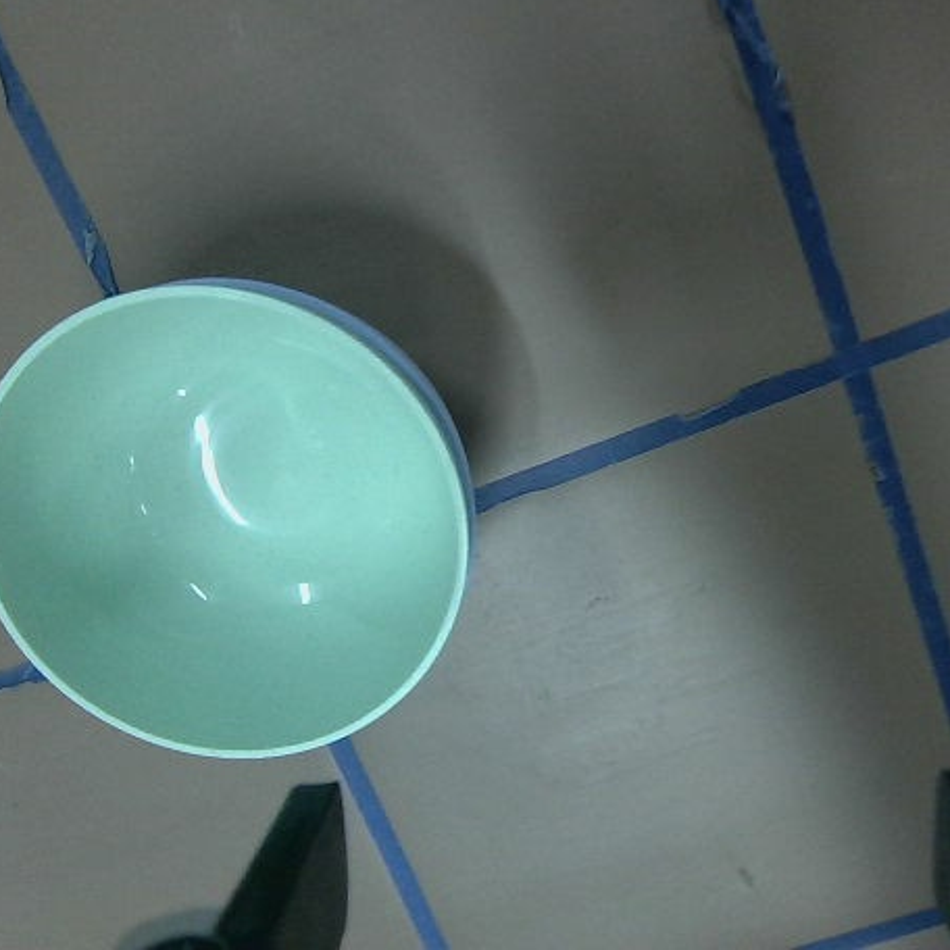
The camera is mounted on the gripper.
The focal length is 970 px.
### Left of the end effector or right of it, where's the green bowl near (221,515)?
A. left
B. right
A.

